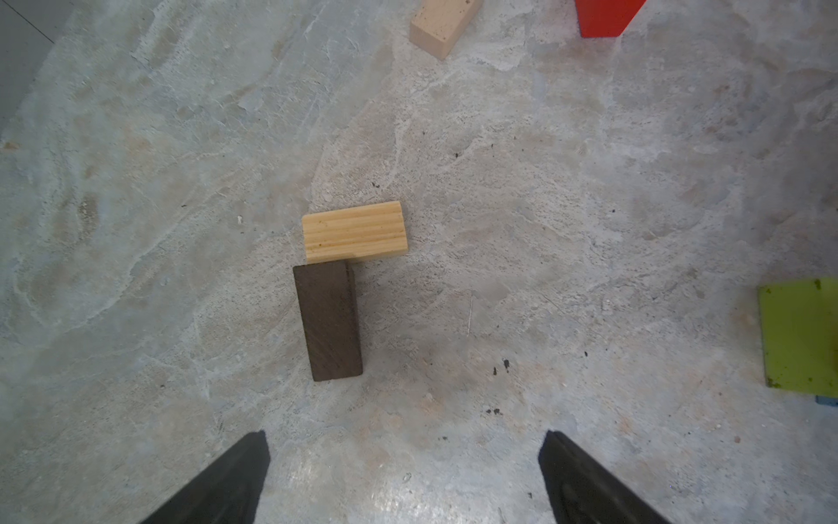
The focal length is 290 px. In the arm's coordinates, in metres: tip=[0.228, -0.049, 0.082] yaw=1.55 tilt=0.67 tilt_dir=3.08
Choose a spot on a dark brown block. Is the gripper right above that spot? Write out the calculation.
Dark brown block: at (324, 280)
Where the gripper would land: (397, 400)
Offset right in the image ≈ -0.041 m
Offset up in the image ≈ 0.062 m
Image right, in the arm's axes = (cos(yaw), sin(yaw)) = (cos(1.55), sin(1.55)) = (0.021, 1.000)
Image up, in the arm's axes = (-sin(yaw), cos(yaw)) = (-1.000, 0.021)
Move = offset right × image right + offset up × image up = -0.041 × (0.021, 1.000) + 0.062 × (-1.000, 0.021) = (-0.063, -0.040) m
Target = tip + move = (0.228, -0.049) + (-0.063, -0.040) = (0.165, -0.089) m
Length of the move = √((-0.063)² + (-0.040)²) = 0.075 m
Lined up (within 0.02 m)? 0.075 ≥ 0.02, so no
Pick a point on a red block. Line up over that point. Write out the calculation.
Red block: at (606, 17)
Where the gripper would land: (397, 400)
Offset right in the image ≈ 0.144 m
Offset up in the image ≈ 0.238 m
Image right, in the arm's axes = (cos(yaw), sin(yaw)) = (cos(1.55), sin(1.55)) = (0.021, 1.000)
Image up, in the arm's axes = (-sin(yaw), cos(yaw)) = (-1.000, 0.021)
Move = offset right × image right + offset up × image up = 0.144 × (0.021, 1.000) + 0.238 × (-1.000, 0.021) = (-0.235, 0.149) m
Target = tip + move = (0.228, -0.049) + (-0.235, 0.149) = (-0.007, 0.100) m
Length of the move = √((-0.235)² + 0.149²) = 0.278 m
Already lined up (within 0.02 m)? 0.278 ≥ 0.02, so no
